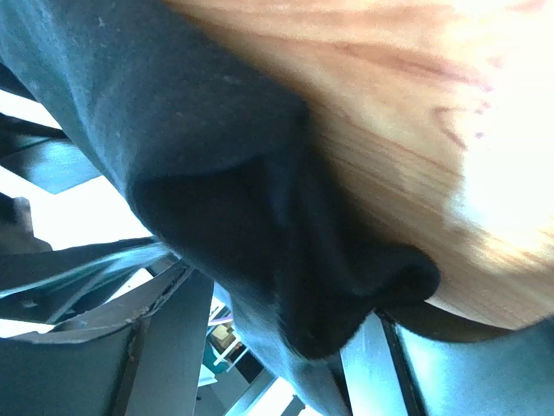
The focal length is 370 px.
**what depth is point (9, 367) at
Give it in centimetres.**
about 4.2 centimeters

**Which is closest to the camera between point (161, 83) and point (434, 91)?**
point (434, 91)

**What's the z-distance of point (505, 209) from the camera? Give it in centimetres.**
about 5.2 centimeters

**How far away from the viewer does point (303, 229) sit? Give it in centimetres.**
about 8.8 centimeters

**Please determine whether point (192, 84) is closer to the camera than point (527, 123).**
nope

